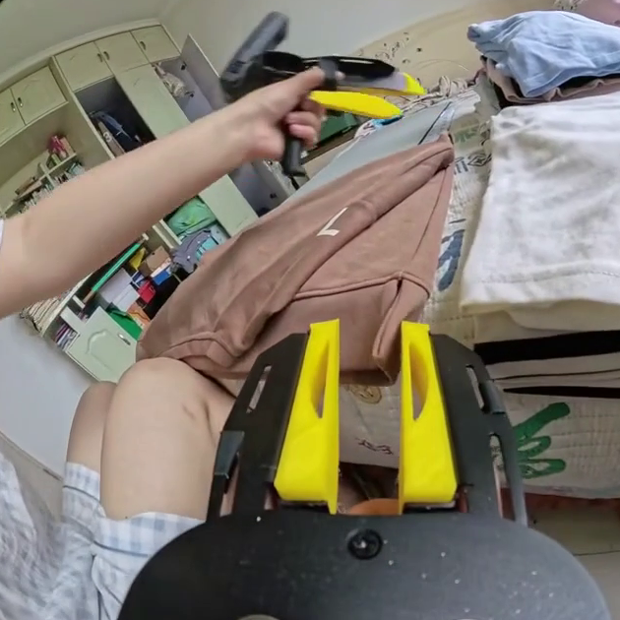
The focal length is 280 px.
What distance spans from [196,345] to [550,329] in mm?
360

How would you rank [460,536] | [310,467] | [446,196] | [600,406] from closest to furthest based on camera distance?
1. [460,536]
2. [310,467]
3. [600,406]
4. [446,196]

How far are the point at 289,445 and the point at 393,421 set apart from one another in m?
0.198

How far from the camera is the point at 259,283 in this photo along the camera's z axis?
31.2 cm

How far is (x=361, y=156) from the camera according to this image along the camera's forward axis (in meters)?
0.857

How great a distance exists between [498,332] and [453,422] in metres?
0.116

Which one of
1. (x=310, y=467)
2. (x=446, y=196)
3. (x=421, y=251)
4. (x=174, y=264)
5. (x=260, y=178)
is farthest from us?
(x=260, y=178)

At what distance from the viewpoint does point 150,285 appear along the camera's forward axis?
2606 mm

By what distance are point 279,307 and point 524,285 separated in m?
0.222

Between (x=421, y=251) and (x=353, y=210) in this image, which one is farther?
(x=353, y=210)

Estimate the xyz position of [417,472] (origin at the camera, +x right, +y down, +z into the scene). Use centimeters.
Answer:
(2.5, 3.9, 5.6)

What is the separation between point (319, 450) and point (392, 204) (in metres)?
0.330

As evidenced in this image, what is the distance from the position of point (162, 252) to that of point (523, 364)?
284.6cm

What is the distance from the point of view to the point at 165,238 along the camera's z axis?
243.3 cm

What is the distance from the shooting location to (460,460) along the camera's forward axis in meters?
0.055

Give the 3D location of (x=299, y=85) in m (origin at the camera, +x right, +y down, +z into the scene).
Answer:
(-0.024, -0.243, 0.250)

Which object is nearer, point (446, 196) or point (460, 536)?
point (460, 536)

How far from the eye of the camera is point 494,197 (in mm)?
204

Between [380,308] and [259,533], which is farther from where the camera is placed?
[380,308]

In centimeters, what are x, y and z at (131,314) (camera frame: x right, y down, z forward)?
(-169.8, 1.7, 238.4)

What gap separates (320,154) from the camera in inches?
85.63

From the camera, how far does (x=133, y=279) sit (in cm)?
249.5

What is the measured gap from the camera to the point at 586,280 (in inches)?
3.76
